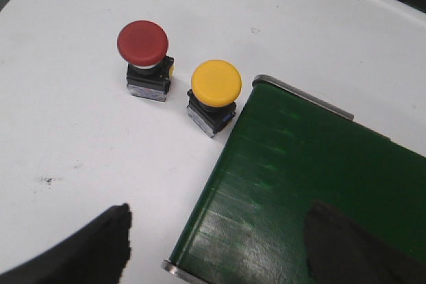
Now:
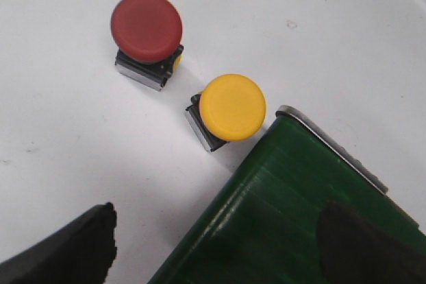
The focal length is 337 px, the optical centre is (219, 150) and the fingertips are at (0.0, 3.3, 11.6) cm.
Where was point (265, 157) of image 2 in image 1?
[250, 113]
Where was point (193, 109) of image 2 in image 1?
[191, 101]
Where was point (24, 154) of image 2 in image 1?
[73, 170]
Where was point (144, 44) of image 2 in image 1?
[142, 53]
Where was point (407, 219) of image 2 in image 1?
[377, 136]
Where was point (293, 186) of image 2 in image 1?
[277, 129]
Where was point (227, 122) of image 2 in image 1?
[214, 92]
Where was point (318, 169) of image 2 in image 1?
[293, 113]
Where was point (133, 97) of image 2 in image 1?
[146, 110]
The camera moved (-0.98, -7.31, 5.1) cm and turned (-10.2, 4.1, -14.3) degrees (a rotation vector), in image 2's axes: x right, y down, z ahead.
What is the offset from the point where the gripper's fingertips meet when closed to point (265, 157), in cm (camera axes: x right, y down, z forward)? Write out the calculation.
Match in image 1: (250, 113)
Lens distortion: small
With the camera's turn undone = (250, 113) rotated by (10.2, -4.1, 14.3) degrees = (243, 58)
Shift in y = 58 - 157 = -99 px
Pixels from centre = 58 - 150 = -92 px
Depth = (focal length × move down - pixels from centre × move ahead) / shift = (337 × (-7.31) - (-92) × 5.1) / (-99) = (-2463.47 - (-469.2)) / (-99) = -1994.27 / (-99) = 20.1 cm
Right of the camera = (x - centre x) × depth / focal length = (265 - 219) × 20.1 / 337 = 2.7 cm
Down from the camera = (y - centre y) × depth / focal length = (157 - 150) × 20.1 / 337 = 0.4 cm
Offset = (right, down, depth) - fingertips = (2.7, 0.4, 20.1) - (0.0, 3.3, 11.6) = (2.7, -2.9, 8.5) cm
Between the fingers? no
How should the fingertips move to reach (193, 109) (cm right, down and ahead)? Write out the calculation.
Match in image 1: (191, 101)
Lens distortion: small
With the camera's turn undone = (191, 101) rotated by (10.2, -4.1, 14.3) degrees = (186, 29)
Shift in y = 29 - 109 = -80 px
Pixels from centre = 29 - 150 = -121 px
Depth = (focal length × move down - pixels from centre × move ahead) / shift = (337 × (-7.31) - (-121) × 5.1) / (-80) = (-2463.47 - (-617.1)) / (-80) = -1846.37 / (-80) = 23.1 cm
Right of the camera = (x - centre x) × depth / focal length = (193 - 219) × 23.1 / 337 = -1.8 cm
Down from the camera = (y - centre y) × depth / focal length = (109 - 150) × 23.1 / 337 = -2.8 cm
Offset = (right, down, depth) - fingertips = (-1.8, -2.8, 23.1) - (0.0, 3.3, 11.6) = (-1.8, -6.1, 11.5) cm
Between the fingers? no
